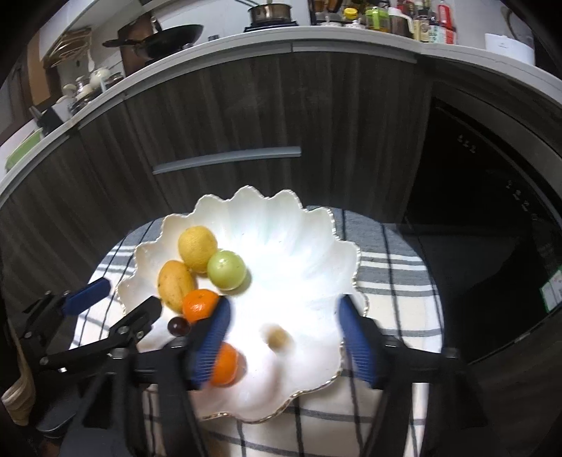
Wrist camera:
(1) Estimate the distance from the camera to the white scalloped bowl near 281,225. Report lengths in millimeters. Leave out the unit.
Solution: 290
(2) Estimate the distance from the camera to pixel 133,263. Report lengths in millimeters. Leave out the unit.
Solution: 322
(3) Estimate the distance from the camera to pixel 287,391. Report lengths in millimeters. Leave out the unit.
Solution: 149
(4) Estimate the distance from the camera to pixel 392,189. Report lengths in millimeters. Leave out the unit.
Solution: 723
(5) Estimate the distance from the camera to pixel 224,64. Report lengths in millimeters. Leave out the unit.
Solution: 441
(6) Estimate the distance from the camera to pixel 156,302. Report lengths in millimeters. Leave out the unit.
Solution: 135
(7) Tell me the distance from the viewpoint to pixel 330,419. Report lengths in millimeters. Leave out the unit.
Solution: 159
